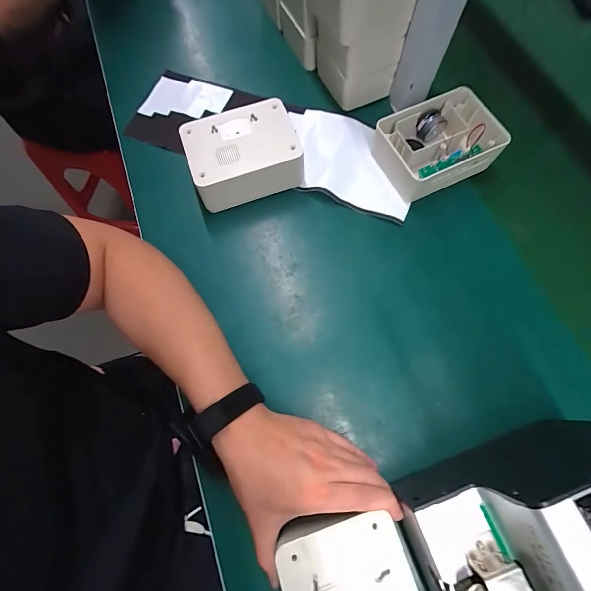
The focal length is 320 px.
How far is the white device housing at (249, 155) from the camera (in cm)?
42.3
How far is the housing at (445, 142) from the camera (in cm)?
43.2
